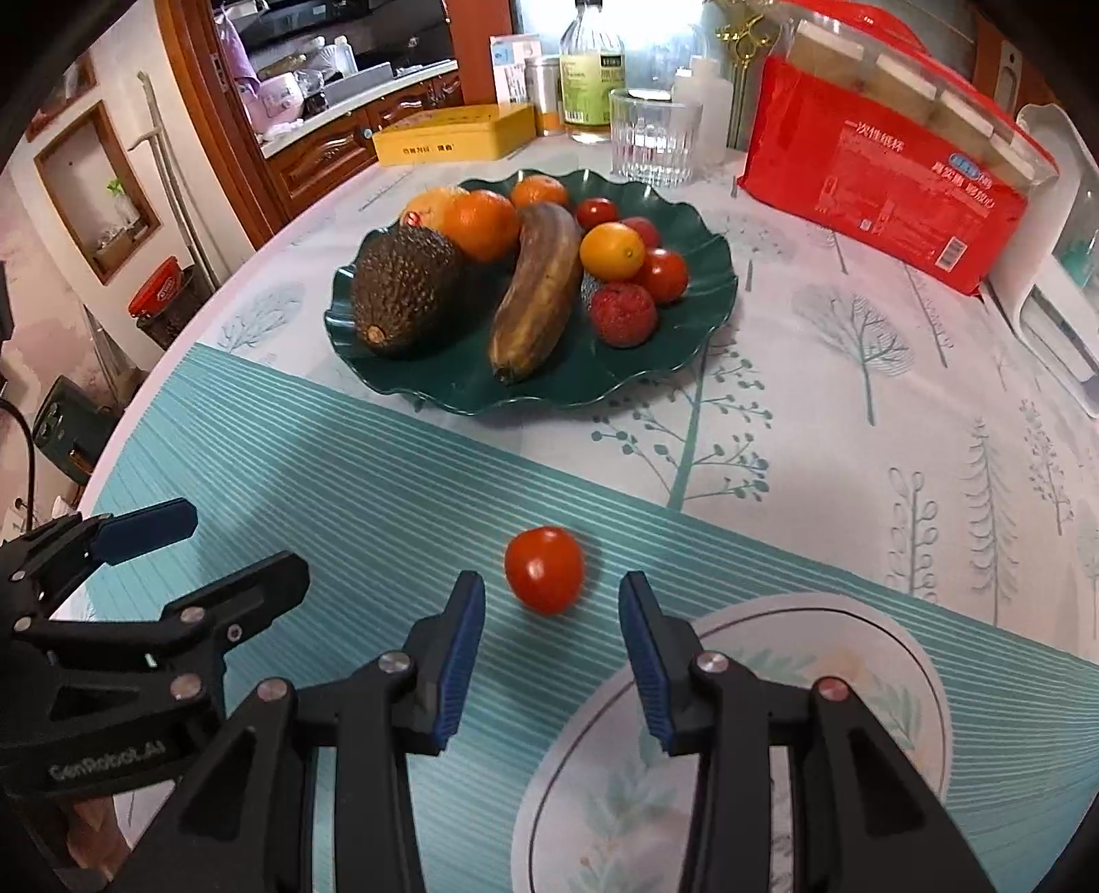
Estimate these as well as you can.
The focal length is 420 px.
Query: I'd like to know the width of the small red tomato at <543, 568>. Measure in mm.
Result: About 27 mm.
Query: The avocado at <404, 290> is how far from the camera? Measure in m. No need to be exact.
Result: About 0.17 m.
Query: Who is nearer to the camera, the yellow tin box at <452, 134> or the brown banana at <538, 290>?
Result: The brown banana.
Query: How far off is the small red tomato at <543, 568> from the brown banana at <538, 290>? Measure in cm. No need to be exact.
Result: About 12 cm.
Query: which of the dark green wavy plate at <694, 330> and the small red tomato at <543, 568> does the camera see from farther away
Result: The dark green wavy plate.
